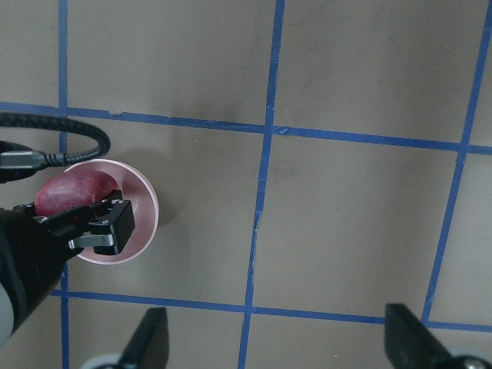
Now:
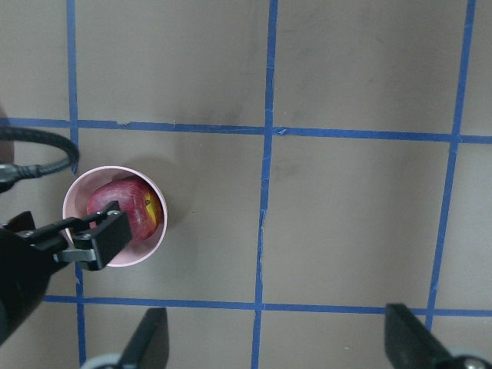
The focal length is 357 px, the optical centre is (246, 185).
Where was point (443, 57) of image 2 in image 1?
[457, 61]
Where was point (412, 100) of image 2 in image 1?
[422, 105]
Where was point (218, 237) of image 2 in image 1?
[210, 237]
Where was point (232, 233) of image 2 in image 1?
[225, 233]
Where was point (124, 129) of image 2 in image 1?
[117, 120]
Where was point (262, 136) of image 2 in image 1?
[261, 135]
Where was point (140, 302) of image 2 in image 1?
[127, 299]
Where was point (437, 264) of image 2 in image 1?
[435, 276]
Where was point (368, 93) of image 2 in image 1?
[376, 95]
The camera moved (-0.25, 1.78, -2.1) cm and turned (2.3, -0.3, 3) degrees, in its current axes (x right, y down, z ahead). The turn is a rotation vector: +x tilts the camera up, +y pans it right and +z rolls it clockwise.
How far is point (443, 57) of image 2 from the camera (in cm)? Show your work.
Match in image 1: (457, 61)
Lens distortion: small
Without the rotation = (457, 61) rotated by (-2.3, 0.3, -3) degrees = (450, 66)
Shift in y = 66 − 57 = 9 px, too small to triangulate
Estimated depth ≈ 43.1 cm
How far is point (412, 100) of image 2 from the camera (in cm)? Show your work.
Match in image 1: (422, 105)
Lens distortion: small
Without the rotation = (422, 105) rotated by (-2.3, 0.3, -3) degrees = (419, 111)
Shift in y = 111 − 100 = 11 px
Pixels from centre = 111 − 185 = -74 px
Depth = (focal length × move down − pixels from centre × move ahead) ÷ shift = (357 × 1.78 − (-74) × (-2.1)) ÷ 11 = (635.46 − 155.4) ÷ 11 = 480.06 ÷ 11 = 43.6 cm
